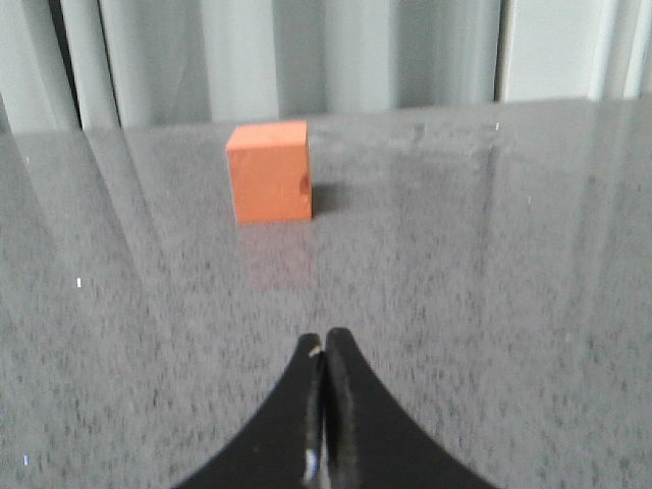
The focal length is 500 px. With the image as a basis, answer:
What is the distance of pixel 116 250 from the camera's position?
1.210 feet

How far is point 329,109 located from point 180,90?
21.0 cm

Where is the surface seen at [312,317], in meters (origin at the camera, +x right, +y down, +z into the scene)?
(-0.006, 0.047, 0.278)

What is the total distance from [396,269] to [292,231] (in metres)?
0.095

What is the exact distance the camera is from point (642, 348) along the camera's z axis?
23.9cm

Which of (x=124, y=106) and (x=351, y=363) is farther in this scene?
(x=124, y=106)

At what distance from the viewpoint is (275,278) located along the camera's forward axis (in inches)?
12.50

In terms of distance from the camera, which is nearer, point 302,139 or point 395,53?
point 302,139

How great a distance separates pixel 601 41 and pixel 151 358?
664mm

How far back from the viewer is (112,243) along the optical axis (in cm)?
37.8

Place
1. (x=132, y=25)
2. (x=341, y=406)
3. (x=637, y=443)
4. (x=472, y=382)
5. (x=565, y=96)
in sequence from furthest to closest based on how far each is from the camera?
1. (x=565, y=96)
2. (x=132, y=25)
3. (x=472, y=382)
4. (x=637, y=443)
5. (x=341, y=406)

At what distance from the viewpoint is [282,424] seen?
76 mm

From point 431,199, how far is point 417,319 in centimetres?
16.9

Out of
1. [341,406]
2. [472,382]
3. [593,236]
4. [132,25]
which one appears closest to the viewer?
[341,406]

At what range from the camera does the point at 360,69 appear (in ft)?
2.267

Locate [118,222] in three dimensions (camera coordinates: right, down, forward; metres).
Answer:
(-0.167, -0.008, 0.414)

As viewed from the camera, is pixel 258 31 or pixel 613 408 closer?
pixel 613 408

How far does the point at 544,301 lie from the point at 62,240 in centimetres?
34.2

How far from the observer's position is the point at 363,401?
8.1cm

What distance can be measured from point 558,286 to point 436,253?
76mm

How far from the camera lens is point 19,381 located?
246 millimetres

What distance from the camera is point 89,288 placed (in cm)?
32.1

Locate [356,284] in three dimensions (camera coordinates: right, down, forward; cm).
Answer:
(2.0, 3.2, 30.5)
